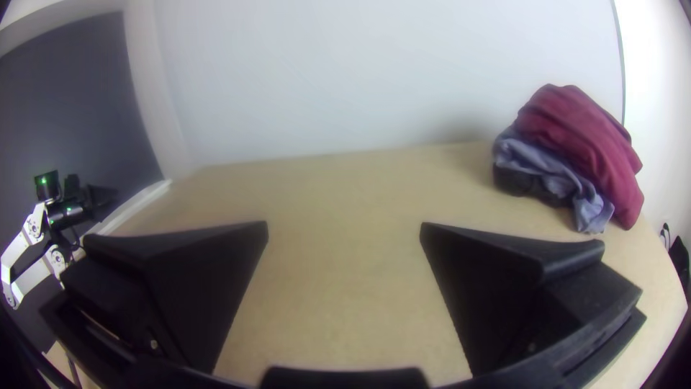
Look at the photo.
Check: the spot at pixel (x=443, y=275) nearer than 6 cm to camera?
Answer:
No.
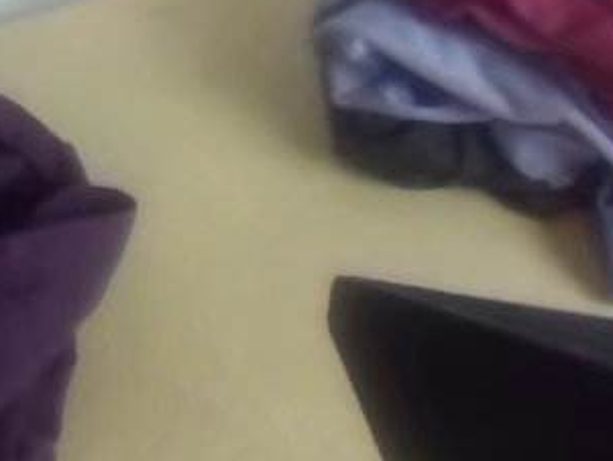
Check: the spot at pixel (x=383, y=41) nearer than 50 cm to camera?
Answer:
Yes.
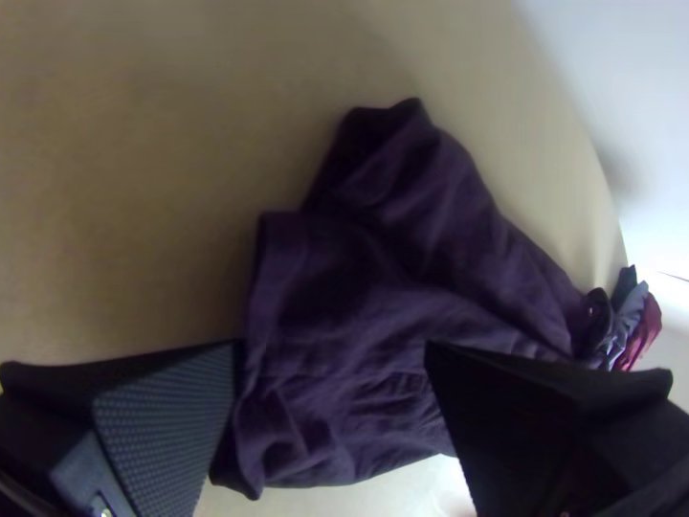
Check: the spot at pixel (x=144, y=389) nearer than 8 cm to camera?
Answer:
Yes.
